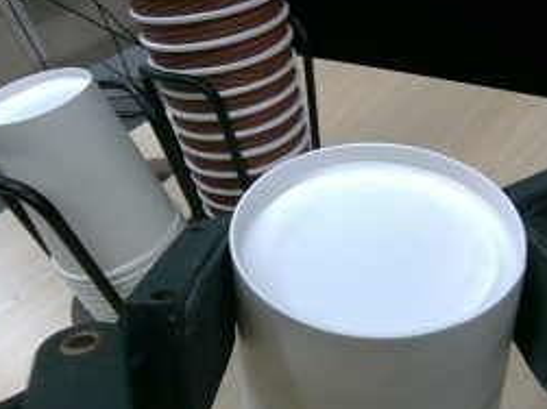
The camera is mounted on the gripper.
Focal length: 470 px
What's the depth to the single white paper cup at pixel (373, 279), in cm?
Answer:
8.1 cm.
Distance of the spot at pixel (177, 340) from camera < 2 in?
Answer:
Nope.
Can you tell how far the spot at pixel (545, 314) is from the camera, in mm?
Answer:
78 mm.
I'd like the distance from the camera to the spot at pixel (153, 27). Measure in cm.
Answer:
25.9 cm.
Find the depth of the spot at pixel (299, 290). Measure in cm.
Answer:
8.1 cm.
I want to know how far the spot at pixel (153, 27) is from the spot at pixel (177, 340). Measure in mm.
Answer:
224 mm.
